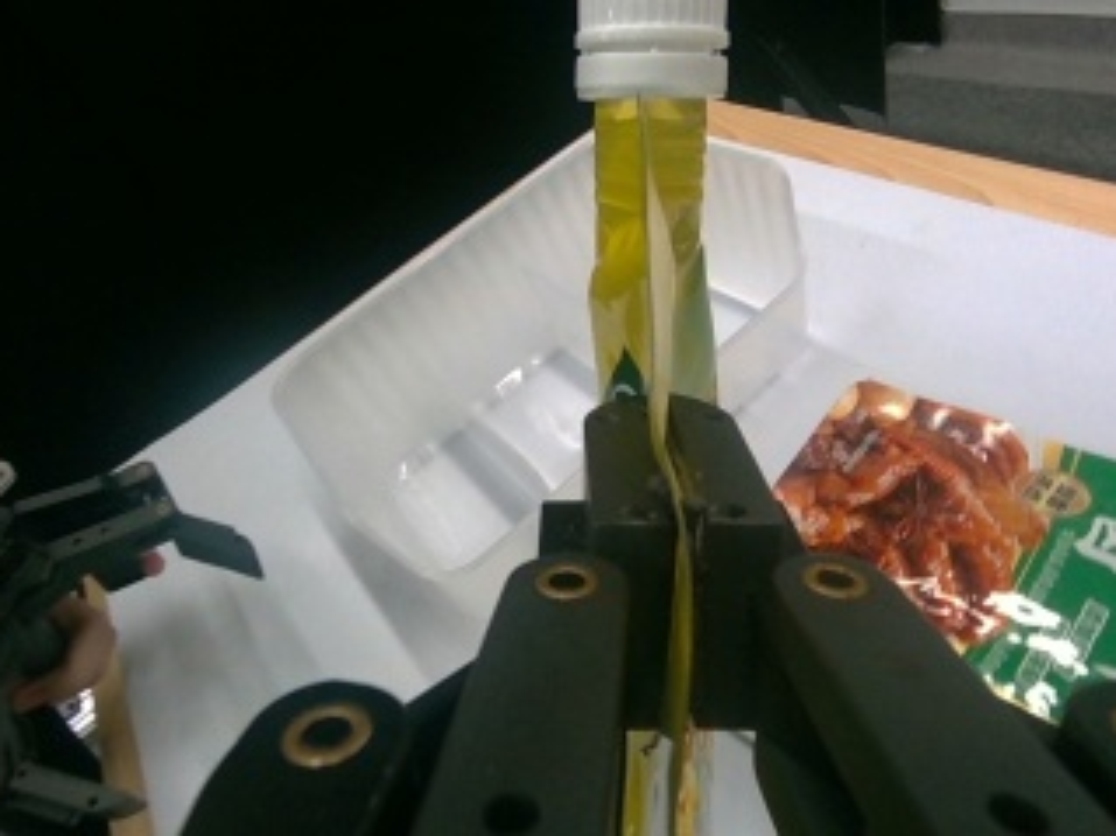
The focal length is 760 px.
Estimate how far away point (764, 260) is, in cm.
38.4
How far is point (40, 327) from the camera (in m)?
1.07
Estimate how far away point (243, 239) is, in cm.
118.0
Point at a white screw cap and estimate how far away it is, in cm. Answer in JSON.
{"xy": [652, 47], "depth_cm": 10.0}
